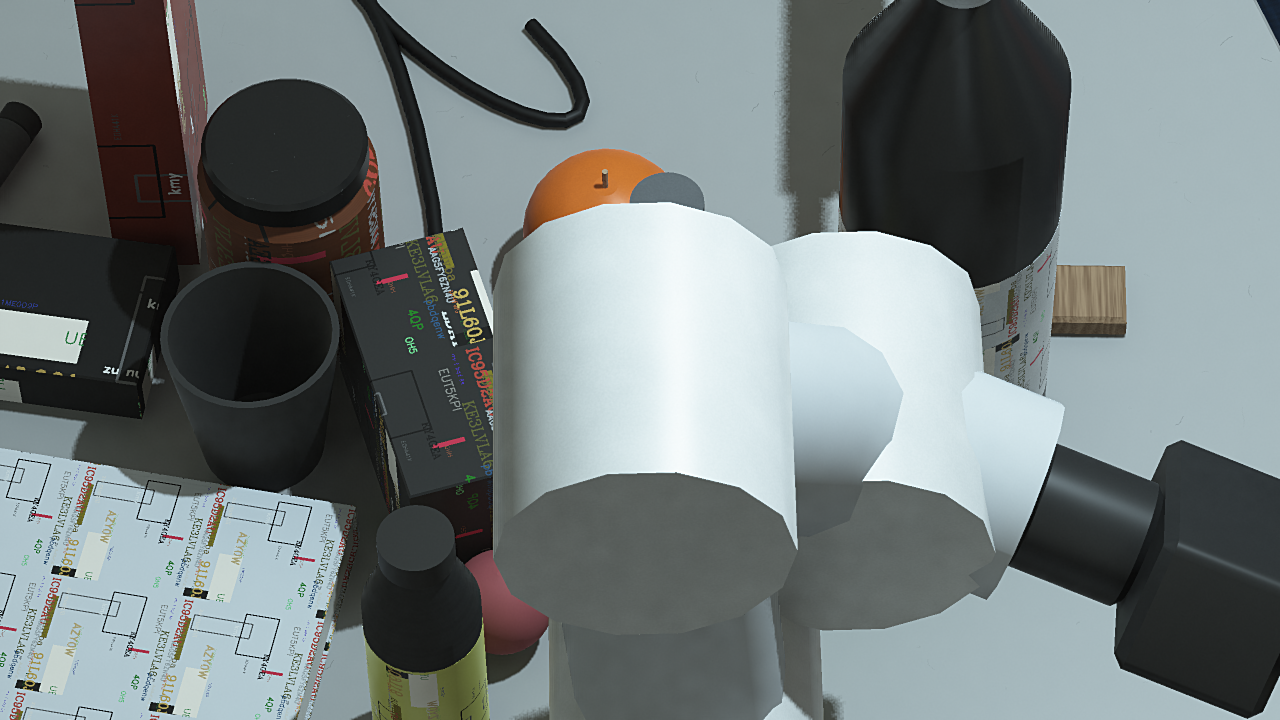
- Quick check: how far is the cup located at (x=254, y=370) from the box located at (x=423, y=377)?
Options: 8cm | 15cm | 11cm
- 11cm
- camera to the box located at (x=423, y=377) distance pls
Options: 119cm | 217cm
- 217cm
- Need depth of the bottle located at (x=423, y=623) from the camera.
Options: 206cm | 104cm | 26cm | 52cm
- 206cm
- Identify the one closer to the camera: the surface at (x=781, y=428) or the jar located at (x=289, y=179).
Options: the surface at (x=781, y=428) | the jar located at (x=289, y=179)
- the surface at (x=781, y=428)
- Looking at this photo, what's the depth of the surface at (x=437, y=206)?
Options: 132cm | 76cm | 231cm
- 231cm
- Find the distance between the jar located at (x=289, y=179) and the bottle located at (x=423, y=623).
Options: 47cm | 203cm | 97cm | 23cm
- 23cm
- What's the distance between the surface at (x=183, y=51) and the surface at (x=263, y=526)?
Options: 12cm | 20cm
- 20cm
